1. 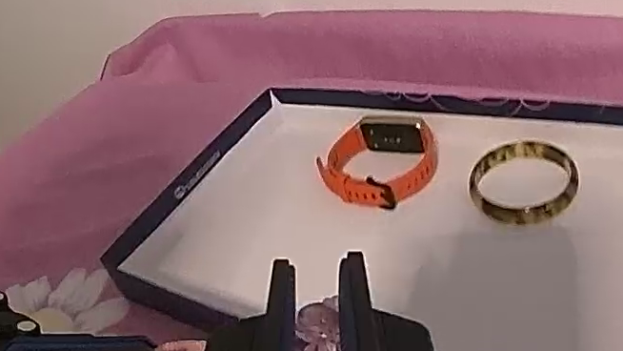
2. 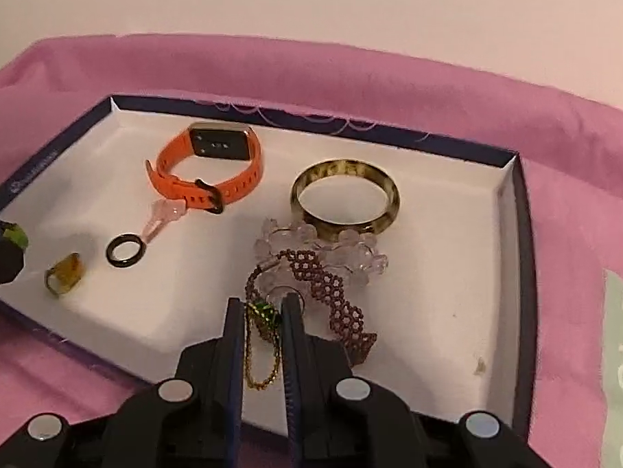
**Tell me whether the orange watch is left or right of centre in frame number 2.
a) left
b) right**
a) left

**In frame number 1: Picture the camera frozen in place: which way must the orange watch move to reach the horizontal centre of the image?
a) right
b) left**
b) left

